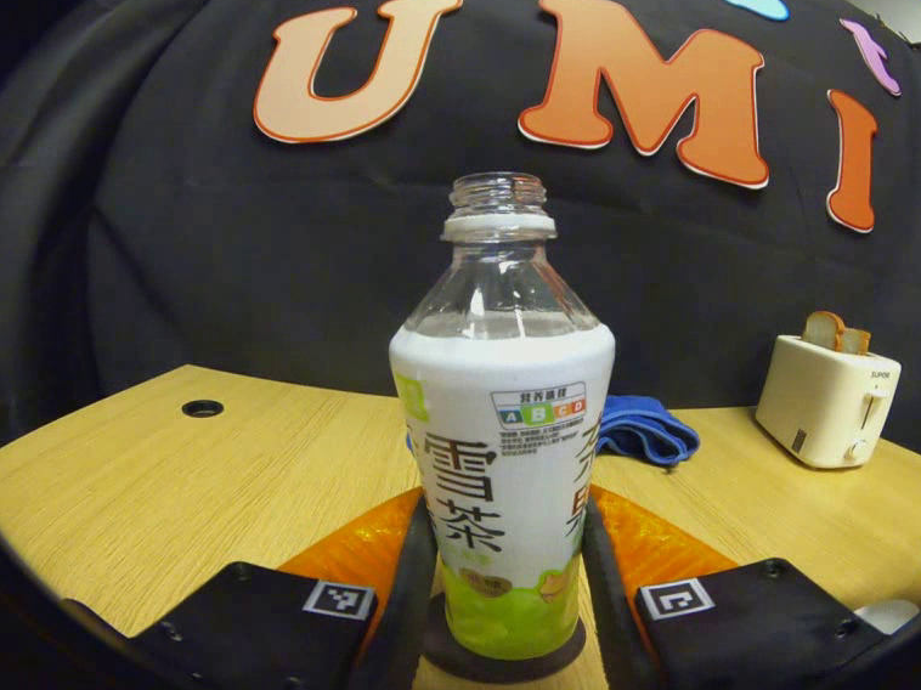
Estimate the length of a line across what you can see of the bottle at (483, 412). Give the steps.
Real size ≈ 5.0 cm
Edge pixels: (401, 401), (597, 428)
Size in the image = √((597 − 401)² + (428 − 401)²) = 198 px
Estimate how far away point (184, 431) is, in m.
0.30
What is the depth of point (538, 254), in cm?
9.8
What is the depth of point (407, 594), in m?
0.07
